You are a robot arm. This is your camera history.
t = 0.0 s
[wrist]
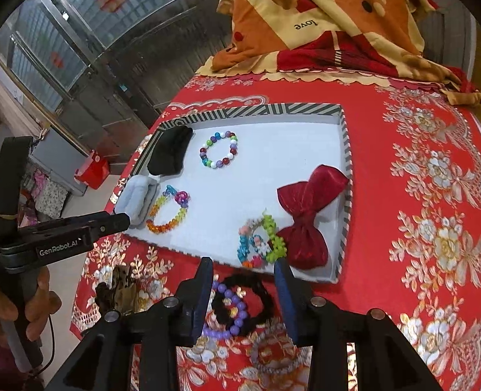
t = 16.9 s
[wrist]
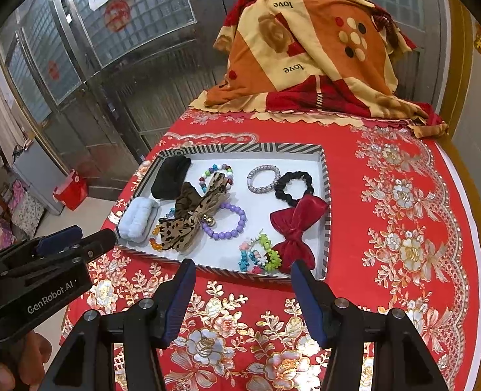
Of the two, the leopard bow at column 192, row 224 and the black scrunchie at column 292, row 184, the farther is the black scrunchie.
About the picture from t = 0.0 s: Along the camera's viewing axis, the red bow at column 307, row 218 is 7.5 inches out.
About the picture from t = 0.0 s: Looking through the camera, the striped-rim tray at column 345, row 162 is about 8.1 inches away.
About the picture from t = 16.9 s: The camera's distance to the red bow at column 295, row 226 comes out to 9.9 inches.
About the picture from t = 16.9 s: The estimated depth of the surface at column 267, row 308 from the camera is 8.5 inches.
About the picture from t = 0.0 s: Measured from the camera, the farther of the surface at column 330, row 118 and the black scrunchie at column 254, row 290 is the surface at column 330, row 118.
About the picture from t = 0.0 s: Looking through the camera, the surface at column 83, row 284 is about 10.9 inches away.
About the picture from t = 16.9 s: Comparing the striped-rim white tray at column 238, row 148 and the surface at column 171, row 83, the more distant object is the surface at column 171, row 83.
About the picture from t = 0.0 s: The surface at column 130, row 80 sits 35.9 inches from the camera.
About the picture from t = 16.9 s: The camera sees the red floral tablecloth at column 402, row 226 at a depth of 9.3 inches.
